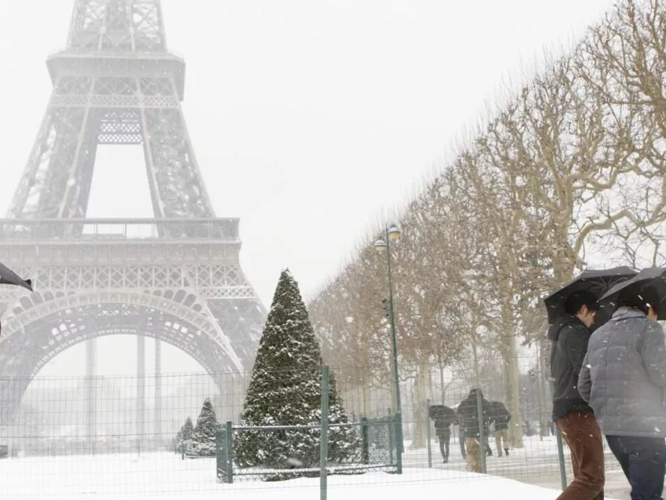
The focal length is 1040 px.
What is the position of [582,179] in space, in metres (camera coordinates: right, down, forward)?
(5.82, -1.64, 24.01)

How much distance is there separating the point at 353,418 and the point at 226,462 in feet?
21.4

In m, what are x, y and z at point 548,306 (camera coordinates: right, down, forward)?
(1.43, 0.37, 6.87)

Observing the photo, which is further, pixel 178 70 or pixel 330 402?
pixel 178 70

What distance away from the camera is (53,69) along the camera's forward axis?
57.8 m

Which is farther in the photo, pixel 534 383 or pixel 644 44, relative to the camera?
pixel 534 383

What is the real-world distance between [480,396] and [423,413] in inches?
729

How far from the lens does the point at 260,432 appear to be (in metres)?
17.8

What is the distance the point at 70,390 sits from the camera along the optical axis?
18.4m

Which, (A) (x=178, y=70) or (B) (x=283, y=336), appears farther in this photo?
(A) (x=178, y=70)

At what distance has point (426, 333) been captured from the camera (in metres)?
30.8

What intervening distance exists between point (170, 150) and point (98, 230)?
231 inches

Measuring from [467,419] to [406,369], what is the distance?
2032 cm

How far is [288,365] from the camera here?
61.2ft

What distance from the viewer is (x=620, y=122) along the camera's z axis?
74.5 feet

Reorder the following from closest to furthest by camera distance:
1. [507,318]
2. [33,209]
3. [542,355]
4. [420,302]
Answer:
[542,355]
[507,318]
[420,302]
[33,209]

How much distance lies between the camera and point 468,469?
657 inches

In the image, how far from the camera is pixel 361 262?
122 ft

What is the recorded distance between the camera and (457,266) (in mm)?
28740

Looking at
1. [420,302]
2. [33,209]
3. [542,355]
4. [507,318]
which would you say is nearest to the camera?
[542,355]

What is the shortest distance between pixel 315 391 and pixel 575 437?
12327mm

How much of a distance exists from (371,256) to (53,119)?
2849 centimetres

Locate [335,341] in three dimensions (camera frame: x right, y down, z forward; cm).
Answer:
(10, 348, 4033)
